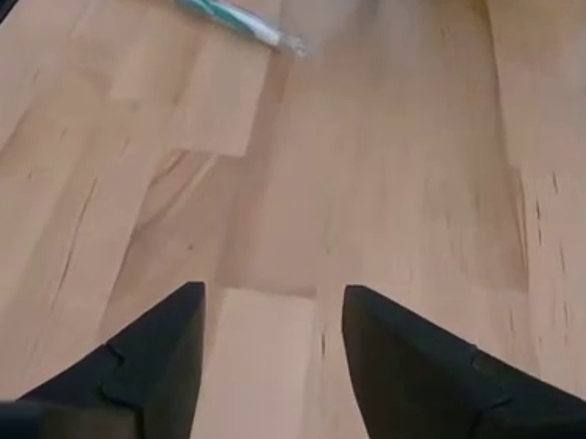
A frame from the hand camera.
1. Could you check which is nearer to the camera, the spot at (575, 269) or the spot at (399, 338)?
spot at (399, 338)
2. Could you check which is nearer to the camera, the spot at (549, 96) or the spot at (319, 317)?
spot at (319, 317)
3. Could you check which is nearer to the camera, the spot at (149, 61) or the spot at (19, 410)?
spot at (19, 410)
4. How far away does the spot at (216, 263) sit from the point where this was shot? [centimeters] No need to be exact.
24
